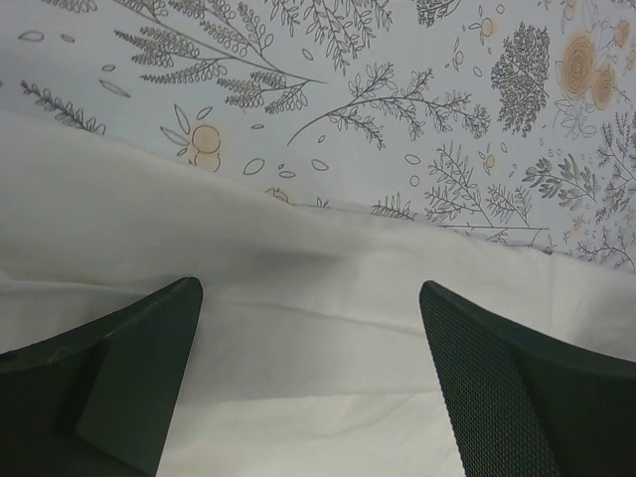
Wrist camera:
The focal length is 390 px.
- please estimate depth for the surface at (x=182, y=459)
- 16.3 centimeters
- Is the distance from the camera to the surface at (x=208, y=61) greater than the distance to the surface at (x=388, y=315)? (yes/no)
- No
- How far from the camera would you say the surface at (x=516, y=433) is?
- 7.9 centimeters
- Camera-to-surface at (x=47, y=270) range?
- 12.7 centimeters
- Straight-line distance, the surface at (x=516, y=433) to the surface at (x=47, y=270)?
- 14.0 centimeters
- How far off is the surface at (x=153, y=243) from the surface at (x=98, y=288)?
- 2.4 centimeters
